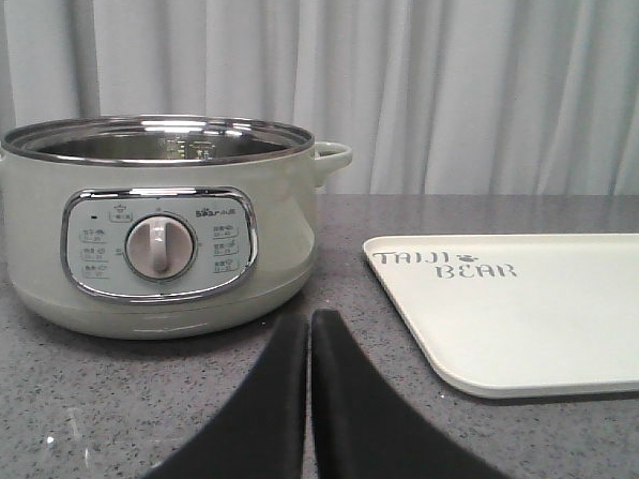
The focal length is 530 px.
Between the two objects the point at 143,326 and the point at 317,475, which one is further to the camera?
the point at 143,326

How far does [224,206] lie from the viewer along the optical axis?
1.096ft

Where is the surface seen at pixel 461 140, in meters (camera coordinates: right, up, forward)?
(0.214, 0.148, 0.795)

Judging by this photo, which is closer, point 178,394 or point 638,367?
point 178,394

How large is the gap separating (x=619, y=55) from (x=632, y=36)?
1.15 inches

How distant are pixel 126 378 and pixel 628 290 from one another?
0.432 metres

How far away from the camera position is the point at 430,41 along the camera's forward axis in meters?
0.754

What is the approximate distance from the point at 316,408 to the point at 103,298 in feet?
0.885

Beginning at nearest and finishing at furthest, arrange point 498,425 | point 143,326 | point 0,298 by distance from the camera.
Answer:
point 498,425
point 143,326
point 0,298

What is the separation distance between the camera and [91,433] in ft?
0.964

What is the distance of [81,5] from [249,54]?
0.764 ft

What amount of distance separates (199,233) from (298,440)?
0.271 metres

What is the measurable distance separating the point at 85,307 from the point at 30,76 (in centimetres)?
50.2

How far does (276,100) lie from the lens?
0.767m

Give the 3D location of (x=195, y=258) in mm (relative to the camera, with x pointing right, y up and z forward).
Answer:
(-78, -12, 332)

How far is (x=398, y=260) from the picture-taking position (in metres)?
0.538

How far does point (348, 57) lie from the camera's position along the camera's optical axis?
0.754 metres

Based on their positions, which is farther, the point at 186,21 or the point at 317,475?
the point at 186,21

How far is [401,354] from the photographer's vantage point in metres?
0.380

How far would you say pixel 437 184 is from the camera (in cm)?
82.0

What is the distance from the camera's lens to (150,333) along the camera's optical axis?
356mm

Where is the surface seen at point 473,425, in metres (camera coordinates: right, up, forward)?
(0.088, -0.107, 0.314)

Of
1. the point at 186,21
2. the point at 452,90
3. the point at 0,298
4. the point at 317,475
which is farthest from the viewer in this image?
the point at 452,90
